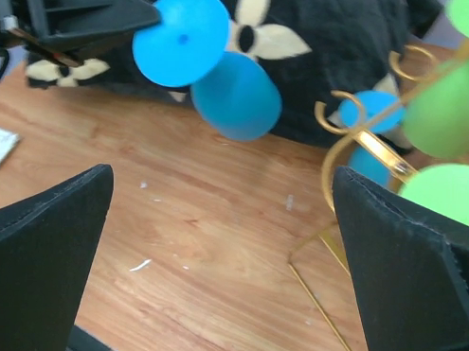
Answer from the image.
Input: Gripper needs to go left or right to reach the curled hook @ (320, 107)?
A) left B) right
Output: B) right
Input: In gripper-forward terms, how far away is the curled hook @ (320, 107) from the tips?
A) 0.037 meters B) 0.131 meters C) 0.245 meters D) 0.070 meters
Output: C) 0.245 meters
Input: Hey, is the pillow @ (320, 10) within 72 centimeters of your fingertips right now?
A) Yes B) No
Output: A) Yes
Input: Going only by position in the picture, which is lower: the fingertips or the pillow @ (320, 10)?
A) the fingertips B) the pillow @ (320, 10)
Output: A) the fingertips
